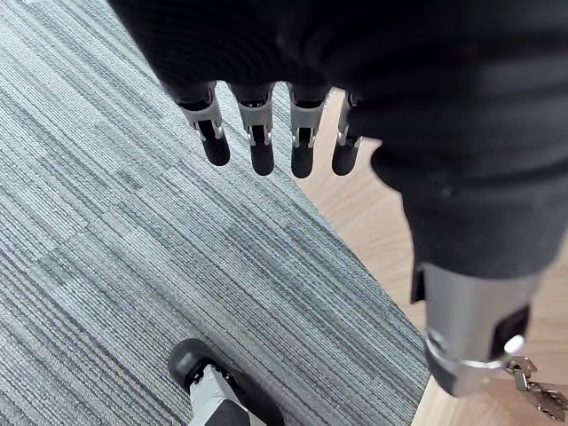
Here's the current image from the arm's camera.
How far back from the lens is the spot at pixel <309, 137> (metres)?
0.161
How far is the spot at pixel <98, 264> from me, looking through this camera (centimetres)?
40.8
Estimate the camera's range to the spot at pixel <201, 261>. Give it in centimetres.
44.5
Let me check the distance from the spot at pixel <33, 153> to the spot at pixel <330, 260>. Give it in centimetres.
54.0
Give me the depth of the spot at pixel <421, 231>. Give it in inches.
2.1
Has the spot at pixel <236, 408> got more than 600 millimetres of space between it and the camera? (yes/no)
No.
